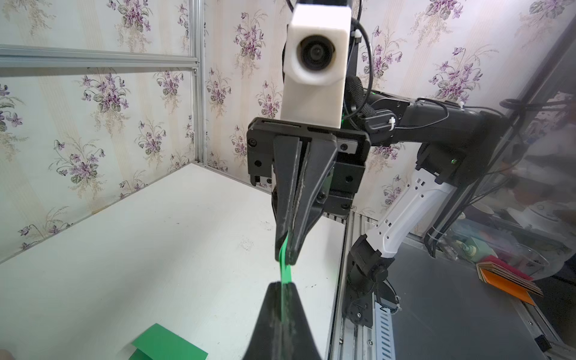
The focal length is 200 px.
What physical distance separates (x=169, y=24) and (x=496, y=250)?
1358 millimetres

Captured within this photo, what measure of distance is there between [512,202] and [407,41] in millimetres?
781

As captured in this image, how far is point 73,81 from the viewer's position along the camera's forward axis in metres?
0.488

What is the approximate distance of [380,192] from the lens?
772 millimetres

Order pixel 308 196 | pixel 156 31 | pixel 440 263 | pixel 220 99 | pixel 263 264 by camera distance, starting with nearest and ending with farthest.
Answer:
pixel 308 196 < pixel 263 264 < pixel 156 31 < pixel 440 263 < pixel 220 99

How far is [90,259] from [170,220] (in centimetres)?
19.0

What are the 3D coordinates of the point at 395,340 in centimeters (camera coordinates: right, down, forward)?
(25.3, 34.8, 45.9)

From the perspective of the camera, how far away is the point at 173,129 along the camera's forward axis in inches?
32.11

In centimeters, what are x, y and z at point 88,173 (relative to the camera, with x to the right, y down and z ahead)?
(-55.9, -0.9, 57.5)

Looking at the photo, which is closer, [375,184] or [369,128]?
[369,128]

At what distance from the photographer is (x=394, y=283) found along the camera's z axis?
0.582m

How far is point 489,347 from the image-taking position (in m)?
0.486

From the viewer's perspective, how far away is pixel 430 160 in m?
0.397

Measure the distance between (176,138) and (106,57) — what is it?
357 millimetres

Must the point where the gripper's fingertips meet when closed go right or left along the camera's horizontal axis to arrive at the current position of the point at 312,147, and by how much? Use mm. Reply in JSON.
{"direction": "right", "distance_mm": 21}

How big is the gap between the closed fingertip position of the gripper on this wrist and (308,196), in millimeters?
56

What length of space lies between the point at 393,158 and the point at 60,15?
0.947m

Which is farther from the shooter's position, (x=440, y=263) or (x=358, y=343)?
(x=440, y=263)

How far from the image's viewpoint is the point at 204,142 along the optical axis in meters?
0.967

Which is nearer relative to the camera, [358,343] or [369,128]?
[369,128]

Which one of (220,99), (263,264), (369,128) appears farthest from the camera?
(220,99)

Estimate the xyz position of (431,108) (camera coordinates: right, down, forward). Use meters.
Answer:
(0.210, -0.092, 0.289)

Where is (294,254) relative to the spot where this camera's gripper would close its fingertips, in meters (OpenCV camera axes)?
(0.005, -0.008, 0.023)

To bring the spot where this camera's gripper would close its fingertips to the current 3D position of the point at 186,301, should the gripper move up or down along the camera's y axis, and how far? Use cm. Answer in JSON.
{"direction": "down", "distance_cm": 20.4}

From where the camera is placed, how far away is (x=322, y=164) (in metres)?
0.145

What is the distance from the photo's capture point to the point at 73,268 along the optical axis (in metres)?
0.453
